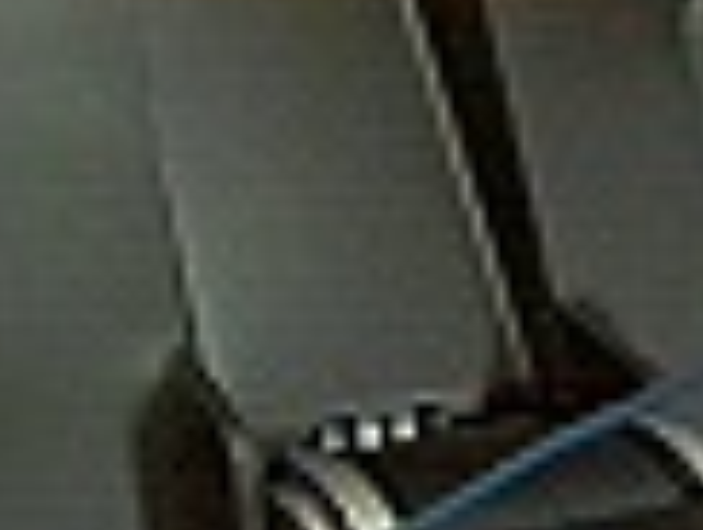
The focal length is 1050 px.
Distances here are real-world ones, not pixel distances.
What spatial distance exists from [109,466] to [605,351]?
260mm

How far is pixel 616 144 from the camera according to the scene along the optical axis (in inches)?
23.16

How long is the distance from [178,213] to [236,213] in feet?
0.098

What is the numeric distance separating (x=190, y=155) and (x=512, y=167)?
165mm

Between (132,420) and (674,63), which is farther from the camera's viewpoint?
(674,63)

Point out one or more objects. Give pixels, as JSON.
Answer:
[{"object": "thin blue cable", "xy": [593, 432]}]

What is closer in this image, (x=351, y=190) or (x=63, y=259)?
(x=63, y=259)

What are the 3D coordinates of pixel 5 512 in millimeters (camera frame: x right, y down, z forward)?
(-132, 96, 384)

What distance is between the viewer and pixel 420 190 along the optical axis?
1.825 feet

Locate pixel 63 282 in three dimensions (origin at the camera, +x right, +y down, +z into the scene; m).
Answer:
(-0.118, 0.006, 0.420)

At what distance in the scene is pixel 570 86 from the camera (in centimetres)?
58.3

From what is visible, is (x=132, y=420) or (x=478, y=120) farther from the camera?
(x=478, y=120)

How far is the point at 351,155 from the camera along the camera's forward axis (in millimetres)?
543

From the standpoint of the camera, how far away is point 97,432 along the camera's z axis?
1.339ft

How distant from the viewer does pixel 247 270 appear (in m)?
0.492

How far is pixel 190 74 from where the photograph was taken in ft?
1.677

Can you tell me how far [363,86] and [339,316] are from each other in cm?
12.7

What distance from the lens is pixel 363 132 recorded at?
55.1 centimetres
